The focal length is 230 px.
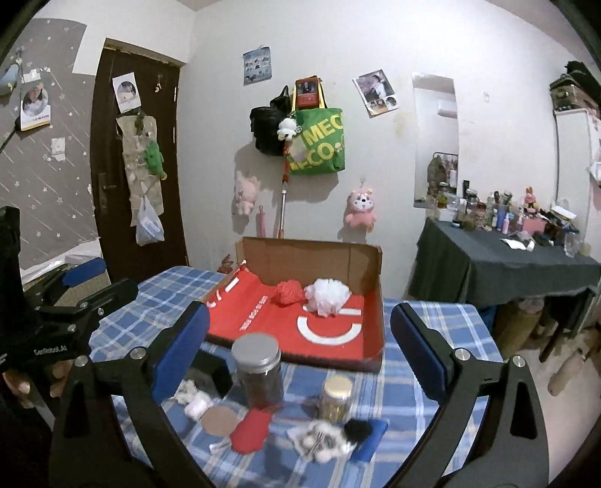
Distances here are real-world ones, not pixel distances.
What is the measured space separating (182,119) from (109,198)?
88.5 centimetres

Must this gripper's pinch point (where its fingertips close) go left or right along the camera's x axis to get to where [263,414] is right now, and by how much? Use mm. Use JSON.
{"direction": "left", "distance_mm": 47}

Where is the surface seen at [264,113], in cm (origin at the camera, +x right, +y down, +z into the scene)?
(-18.8, -69.2, 113.2)

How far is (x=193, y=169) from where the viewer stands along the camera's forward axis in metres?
1.63

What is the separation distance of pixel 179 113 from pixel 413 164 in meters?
1.79

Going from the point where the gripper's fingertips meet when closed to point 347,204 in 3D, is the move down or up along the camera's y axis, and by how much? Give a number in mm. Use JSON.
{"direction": "up", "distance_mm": 256}

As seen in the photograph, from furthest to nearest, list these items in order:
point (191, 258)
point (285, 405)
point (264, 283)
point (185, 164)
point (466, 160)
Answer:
1. point (191, 258)
2. point (185, 164)
3. point (466, 160)
4. point (264, 283)
5. point (285, 405)

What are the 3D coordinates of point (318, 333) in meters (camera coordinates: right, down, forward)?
(0.040, 0.189, 0.440)

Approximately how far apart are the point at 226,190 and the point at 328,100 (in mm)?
942

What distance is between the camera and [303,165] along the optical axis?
1.24 meters

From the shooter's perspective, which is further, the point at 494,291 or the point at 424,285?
the point at 424,285

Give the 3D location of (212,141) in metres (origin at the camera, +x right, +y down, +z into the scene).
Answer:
(-0.637, -0.722, 1.520)

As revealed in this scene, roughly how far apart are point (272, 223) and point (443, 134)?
1.28m

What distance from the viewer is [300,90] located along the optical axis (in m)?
1.17

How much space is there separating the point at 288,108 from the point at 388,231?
967mm

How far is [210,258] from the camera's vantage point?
184.3 centimetres

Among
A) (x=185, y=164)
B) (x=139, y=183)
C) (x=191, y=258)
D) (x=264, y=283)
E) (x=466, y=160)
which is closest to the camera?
(x=264, y=283)

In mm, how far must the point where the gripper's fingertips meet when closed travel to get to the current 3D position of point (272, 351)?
146

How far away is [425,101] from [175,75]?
1.90 meters

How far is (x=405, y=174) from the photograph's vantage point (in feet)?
4.12

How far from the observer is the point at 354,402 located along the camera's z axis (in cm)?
27.7

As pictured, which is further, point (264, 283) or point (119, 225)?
point (119, 225)

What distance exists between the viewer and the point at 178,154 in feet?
5.34

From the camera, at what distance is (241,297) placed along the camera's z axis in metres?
0.54

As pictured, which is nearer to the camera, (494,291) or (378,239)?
(494,291)

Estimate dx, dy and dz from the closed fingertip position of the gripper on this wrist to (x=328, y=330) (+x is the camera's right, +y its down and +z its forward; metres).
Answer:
(0.061, 0.149, 0.319)

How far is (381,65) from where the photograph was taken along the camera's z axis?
1071 millimetres
